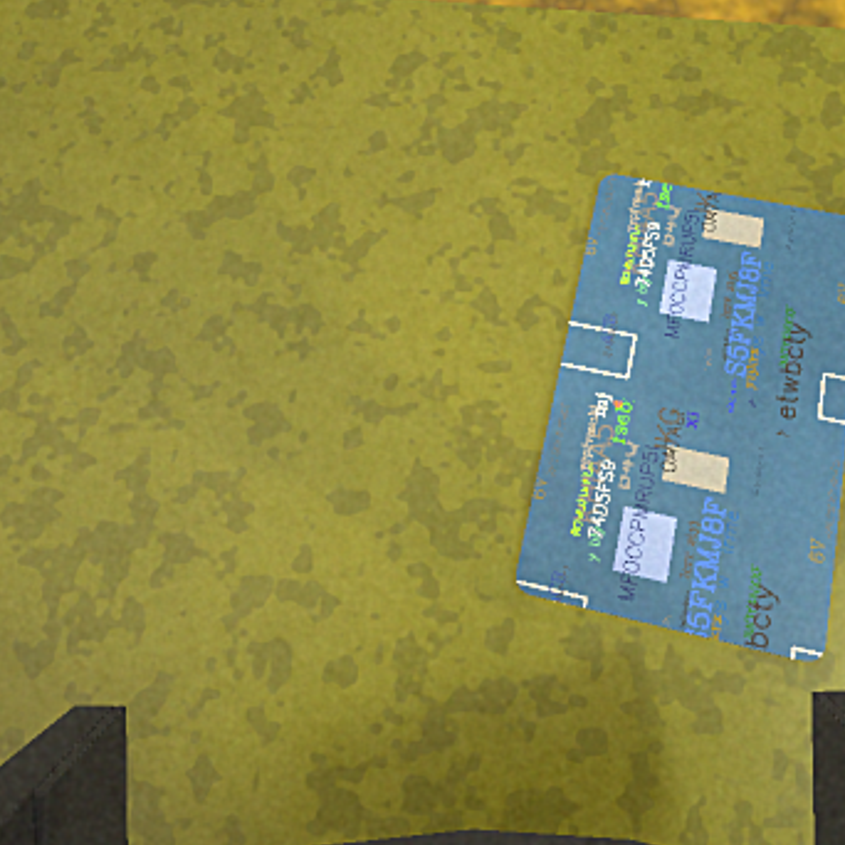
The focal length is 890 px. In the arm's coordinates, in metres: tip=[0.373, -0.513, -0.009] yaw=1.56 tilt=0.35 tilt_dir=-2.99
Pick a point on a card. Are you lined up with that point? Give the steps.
Card: at (702, 418)
Spot straight below the gripper: (484, 756)
Error right in the image ≈ 0.042 m
Error up in the image ≈ 0.056 m
Image right, in the arm's axes = (cos(yaw), sin(yaw)) = (cos(1.56), sin(1.56)) = (0.011, 1.000)
Image up, in the arm's axes = (-sin(yaw), cos(yaw)) = (-1.000, 0.011)
Move = error right · image right + error up · image up = 0.042 · (0.011, 1.000) + 0.056 · (-1.000, 0.011) = (-0.056, 0.043) m
Goal = tip + move = (0.373, -0.513) + (-0.056, 0.043) = (0.317, -0.470) m
Distance to move = √((-0.056)² + 0.043²) = 0.071 m
Lined up (within 0.02 m)? 0.071 ≥ 0.02, so no
